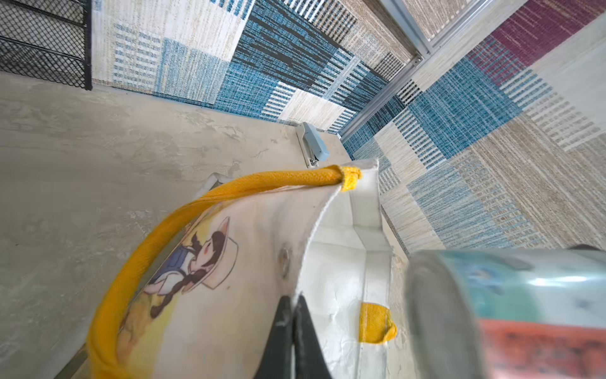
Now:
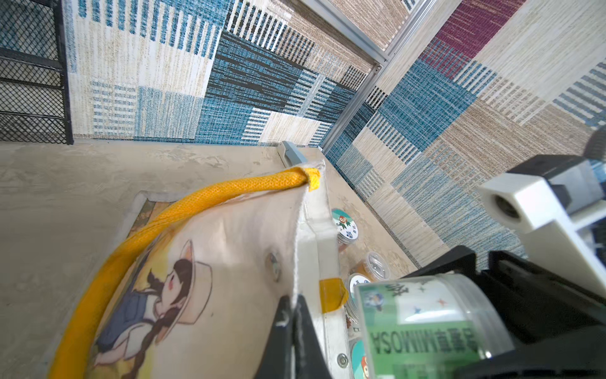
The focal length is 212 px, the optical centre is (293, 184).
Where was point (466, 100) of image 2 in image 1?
[509, 112]
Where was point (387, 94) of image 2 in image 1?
[422, 90]
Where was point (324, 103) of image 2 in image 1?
[353, 88]
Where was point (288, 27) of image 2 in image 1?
out of view
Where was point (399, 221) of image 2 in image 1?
[408, 225]
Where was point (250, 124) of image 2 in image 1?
[273, 99]
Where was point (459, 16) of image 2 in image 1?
[525, 14]
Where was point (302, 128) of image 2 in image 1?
[325, 111]
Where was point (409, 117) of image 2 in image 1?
[441, 120]
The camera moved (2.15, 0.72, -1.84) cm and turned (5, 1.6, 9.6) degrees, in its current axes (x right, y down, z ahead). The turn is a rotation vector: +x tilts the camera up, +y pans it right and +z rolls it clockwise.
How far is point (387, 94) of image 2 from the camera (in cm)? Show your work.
Same point in image 1: (422, 90)
Lens distortion: small, but non-square pixels can throw off triangulation
Depth ~ 73.2 cm
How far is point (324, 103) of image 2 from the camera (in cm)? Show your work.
Same point in image 1: (353, 88)
Lens distortion: small, but non-square pixels can throw off triangulation
Depth ~ 73.4 cm
